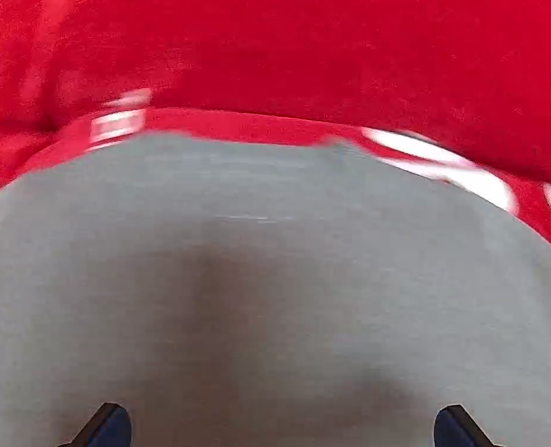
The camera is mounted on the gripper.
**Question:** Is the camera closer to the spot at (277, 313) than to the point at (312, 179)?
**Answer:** yes

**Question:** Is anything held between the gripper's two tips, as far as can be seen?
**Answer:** No, nothing can be seen held between the gripper's tips.

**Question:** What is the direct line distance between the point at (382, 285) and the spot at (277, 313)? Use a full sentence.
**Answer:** The vector from the point at (382, 285) to the spot at (277, 313) has a length of 5.6 cm.

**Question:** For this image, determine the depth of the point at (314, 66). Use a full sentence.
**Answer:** The depth of the point at (314, 66) is 25.4 cm.

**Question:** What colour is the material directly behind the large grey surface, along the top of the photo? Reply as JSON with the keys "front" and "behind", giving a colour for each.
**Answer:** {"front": "grey", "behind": "red"}

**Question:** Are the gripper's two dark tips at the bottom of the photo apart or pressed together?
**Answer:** Apart

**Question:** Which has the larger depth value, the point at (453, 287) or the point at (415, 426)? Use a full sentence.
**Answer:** Comparing how far the point at (453, 287) and the point at (415, 426) are from the camera, the farther is the point at (453, 287).

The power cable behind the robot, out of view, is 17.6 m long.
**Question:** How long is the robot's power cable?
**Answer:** 17.6 m

